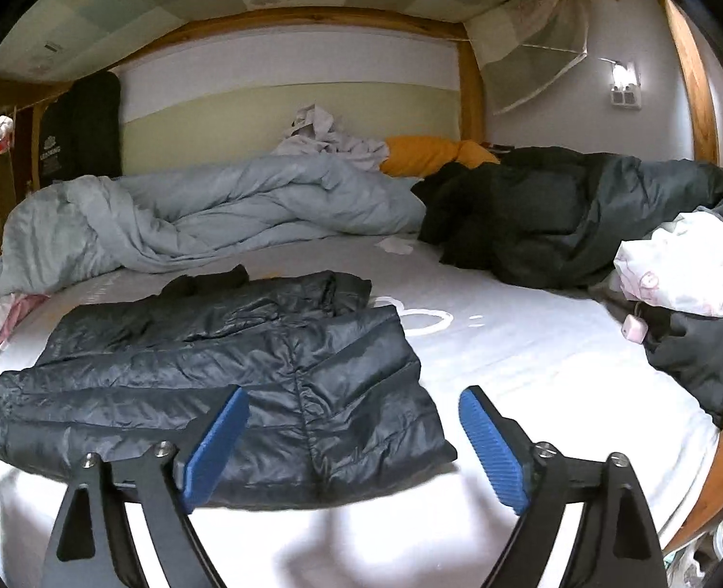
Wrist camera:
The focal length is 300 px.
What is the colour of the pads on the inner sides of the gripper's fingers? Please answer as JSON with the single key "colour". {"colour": "blue"}
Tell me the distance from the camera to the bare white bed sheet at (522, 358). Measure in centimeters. 29.2
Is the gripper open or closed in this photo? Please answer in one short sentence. The gripper is open.
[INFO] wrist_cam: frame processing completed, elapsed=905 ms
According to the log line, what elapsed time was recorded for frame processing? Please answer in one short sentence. The recorded elapsed time was 905 ms.
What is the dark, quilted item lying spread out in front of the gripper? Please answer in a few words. A black puffer jacket
